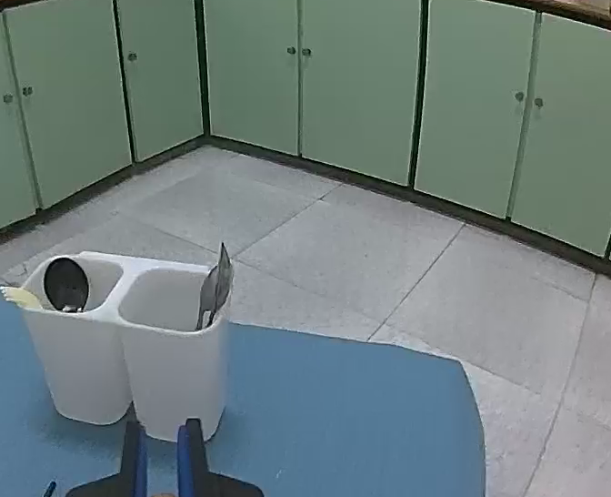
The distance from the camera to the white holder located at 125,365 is 1.3 ft.
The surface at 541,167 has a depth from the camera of 5.4 ft.
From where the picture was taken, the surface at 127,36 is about 6.0 ft away.
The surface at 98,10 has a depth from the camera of 5.5 ft.
